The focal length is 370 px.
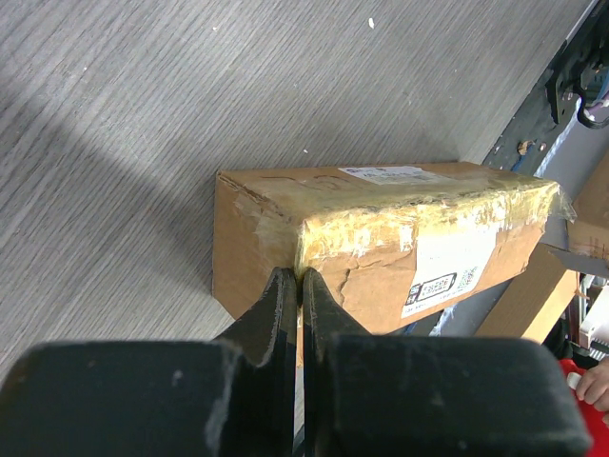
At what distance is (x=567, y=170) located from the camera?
0.495 metres

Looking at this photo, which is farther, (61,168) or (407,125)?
(407,125)

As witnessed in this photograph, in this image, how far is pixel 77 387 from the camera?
31 mm

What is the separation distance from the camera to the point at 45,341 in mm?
160

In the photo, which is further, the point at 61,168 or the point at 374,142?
the point at 374,142

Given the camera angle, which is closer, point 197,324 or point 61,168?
point 61,168

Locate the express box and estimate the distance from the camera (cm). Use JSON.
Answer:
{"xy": [381, 238], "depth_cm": 15.8}

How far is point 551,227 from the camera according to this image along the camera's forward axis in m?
0.533

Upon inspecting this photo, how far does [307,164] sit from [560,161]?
0.411 meters

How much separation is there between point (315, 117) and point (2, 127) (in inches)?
5.47

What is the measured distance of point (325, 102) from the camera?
0.684ft

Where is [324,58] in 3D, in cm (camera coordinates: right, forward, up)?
(1.0, 19.8, 9.1)

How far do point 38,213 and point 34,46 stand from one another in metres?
0.059

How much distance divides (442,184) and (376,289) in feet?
0.275

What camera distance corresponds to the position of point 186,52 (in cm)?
15.4

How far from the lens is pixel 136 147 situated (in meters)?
0.155

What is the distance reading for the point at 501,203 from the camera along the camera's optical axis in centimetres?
21.7

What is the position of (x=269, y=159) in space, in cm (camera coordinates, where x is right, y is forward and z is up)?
(-1.9, 19.9, 3.8)
